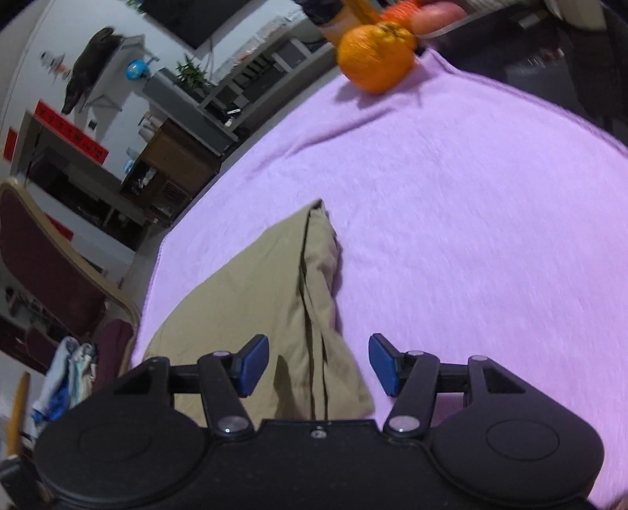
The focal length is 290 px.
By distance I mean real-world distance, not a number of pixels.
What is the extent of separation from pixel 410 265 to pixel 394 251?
1.7cm

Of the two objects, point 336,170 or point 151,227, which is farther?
point 151,227

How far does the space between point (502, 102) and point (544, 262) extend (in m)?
0.152

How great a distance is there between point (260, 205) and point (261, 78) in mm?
2123

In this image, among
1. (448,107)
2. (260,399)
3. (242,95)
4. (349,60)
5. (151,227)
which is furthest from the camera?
(151,227)

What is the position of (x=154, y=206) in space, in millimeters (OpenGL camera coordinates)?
(-1544, 609, -2363)

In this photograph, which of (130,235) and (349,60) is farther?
(130,235)

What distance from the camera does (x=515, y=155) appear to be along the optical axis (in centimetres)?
14.9

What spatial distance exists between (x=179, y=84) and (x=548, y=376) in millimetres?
2606

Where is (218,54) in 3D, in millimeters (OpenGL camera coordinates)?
(-812, 1749, -1751)

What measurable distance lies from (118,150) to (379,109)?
2.956 metres

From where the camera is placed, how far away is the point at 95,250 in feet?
9.748

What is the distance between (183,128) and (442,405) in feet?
8.433

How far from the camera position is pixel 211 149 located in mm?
2195

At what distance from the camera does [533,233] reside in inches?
4.88

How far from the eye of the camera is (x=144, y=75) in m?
1.674

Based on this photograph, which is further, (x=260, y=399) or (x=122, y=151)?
(x=122, y=151)

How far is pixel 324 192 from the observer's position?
27.3cm

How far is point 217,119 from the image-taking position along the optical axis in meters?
2.002

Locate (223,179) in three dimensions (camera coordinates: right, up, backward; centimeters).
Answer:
(-19.3, 18.4, -54.0)

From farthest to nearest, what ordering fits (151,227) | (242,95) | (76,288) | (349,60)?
(151,227) → (242,95) → (76,288) → (349,60)

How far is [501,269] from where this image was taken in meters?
0.129

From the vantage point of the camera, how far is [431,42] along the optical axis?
0.795 feet
